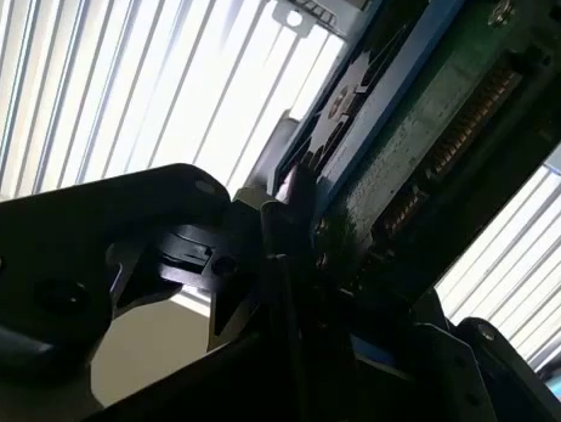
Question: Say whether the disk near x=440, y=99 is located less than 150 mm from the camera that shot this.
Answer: Yes.

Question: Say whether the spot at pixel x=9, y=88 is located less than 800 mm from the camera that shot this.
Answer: Yes.

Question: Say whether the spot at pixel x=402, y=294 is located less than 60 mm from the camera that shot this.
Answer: No.

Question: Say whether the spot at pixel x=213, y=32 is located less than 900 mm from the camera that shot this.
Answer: Yes.

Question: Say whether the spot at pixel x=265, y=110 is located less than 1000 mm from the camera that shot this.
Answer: Yes.

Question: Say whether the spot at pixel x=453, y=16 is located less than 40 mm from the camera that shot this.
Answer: No.

